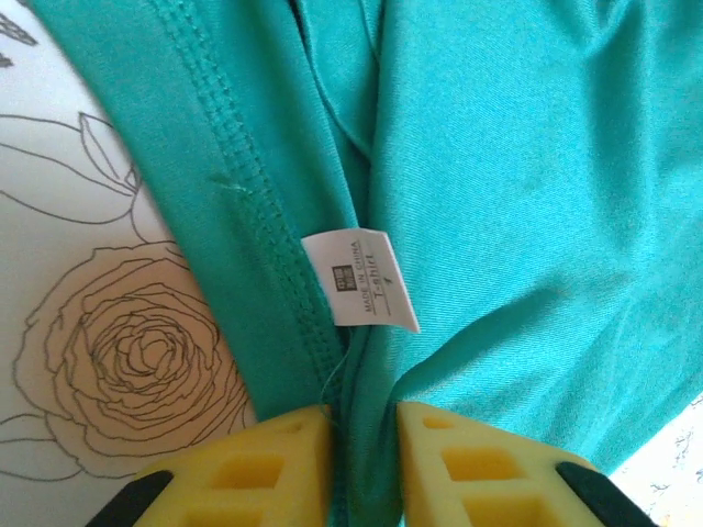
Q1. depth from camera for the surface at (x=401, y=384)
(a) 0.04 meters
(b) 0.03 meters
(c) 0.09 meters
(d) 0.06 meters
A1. c

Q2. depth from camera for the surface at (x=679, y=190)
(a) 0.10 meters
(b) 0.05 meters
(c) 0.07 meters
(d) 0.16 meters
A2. d

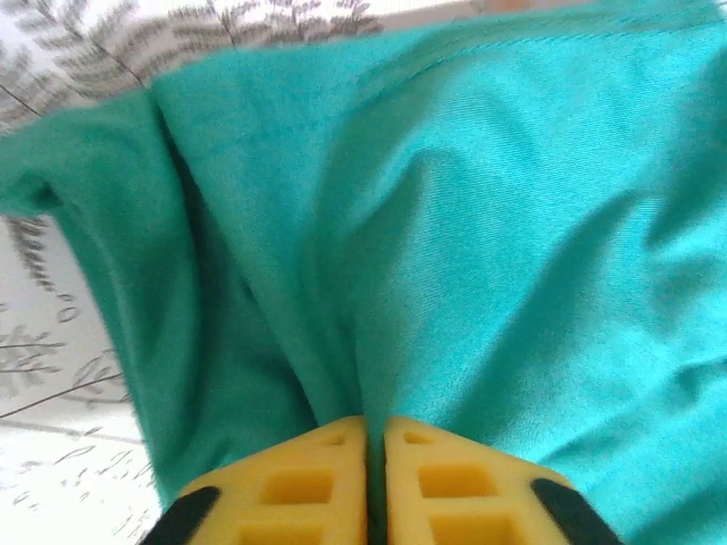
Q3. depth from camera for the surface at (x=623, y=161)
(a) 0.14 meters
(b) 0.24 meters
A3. a

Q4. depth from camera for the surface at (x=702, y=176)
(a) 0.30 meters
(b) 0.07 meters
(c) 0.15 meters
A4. c

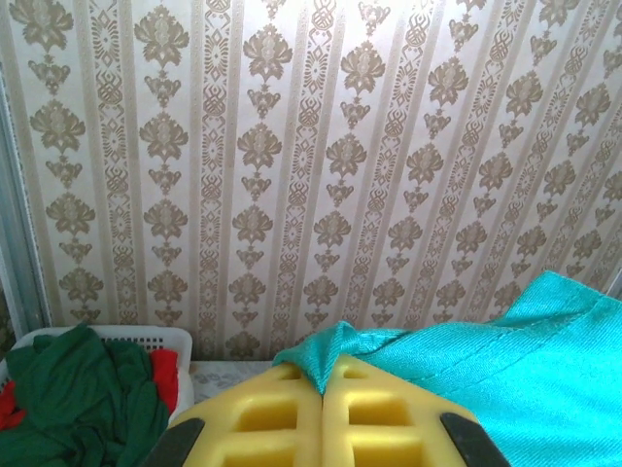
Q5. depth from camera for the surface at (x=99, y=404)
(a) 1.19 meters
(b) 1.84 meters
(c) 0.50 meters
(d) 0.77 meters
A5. c

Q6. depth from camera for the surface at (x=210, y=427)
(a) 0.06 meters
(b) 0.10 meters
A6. a

